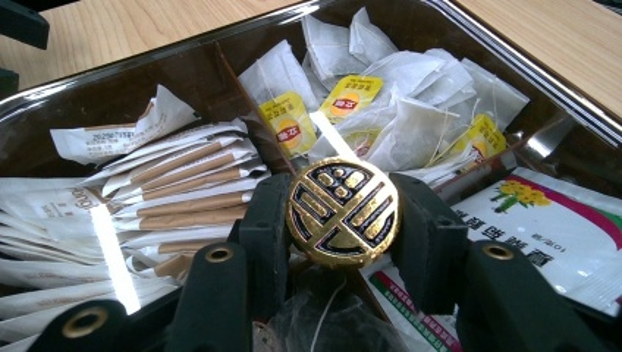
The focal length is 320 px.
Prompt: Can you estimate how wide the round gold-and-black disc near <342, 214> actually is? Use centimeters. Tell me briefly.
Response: It measures about 3.1 cm.

